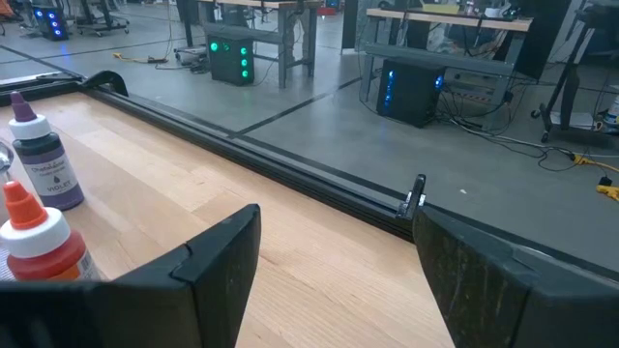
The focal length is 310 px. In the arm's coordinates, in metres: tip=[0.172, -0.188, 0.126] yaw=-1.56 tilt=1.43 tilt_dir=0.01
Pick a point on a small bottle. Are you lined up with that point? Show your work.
Small bottle: pixel (45, 246)
Spot straight below the gripper: below the image
Gap right in the image ~ -0.155 m
Gap up in the image ~ 0.041 m
Image right, in the arm's axes = (cos(yaw), sin(yaw)) = (cos(-1.56), sin(-1.56)) = (0.011, -1.000)
Image up, in the arm's axes = (-sin(yaw), cos(yaw)) = (1.000, 0.011)
Move = gap right * image right + gap up * image up = -0.155 * (0.011, -1.000) + 0.041 * (1.000, 0.011) = (0.039, 0.155) m
Goal = tip + move = (0.172, -0.188) + (0.039, 0.155) = (0.211, -0.033) m
Length of the move = sqrt(0.039**2 + 0.155**2) = 0.160 m
Lined up (within 0.02 m)? 0.160 >= 0.02, so no
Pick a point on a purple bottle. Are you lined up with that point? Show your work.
Purple bottle: pixel (40, 150)
Spot straight below the gripper: below the image
Gap right in the image ~ -0.263 m
Gap up in the image ~ 0.175 m
Image right, in the arm's axes = (cos(yaw), sin(yaw)) = (cos(-1.56), sin(-1.56)) = (0.011, -1.000)
Image up, in the arm's axes = (-sin(yaw), cos(yaw)) = (1.000, 0.011)
Move = gap right * image right + gap up * image up = -0.263 * (0.011, -1.000) + 0.175 * (1.000, 0.011) = (0.172, 0.265) m
Goal = tip + move = (0.172, -0.188) + (0.172, 0.265) = (0.344, 0.077) m
Length of the move = sqrt(0.172**2 + 0.265**2) = 0.316 m
Lined up (within 0.02 m)? 0.316 >= 0.02, so no
